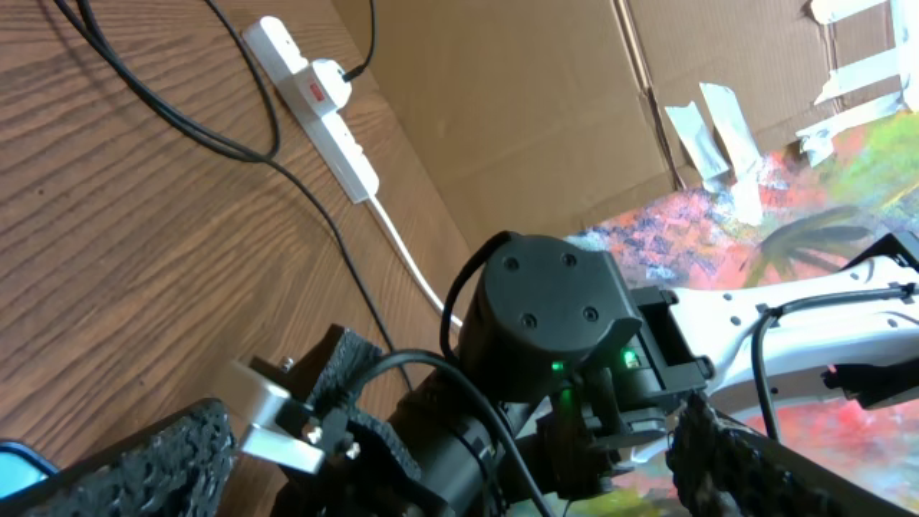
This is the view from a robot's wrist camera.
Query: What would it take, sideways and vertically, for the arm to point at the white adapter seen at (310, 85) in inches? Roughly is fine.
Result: Left 6 inches, up 1 inch.
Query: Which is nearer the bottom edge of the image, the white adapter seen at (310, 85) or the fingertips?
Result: The fingertips are nearer the bottom of the image than the white adapter seen at (310, 85).
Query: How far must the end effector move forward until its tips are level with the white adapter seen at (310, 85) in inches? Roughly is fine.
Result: Approx. 16 inches.
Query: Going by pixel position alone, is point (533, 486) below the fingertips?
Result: Yes.
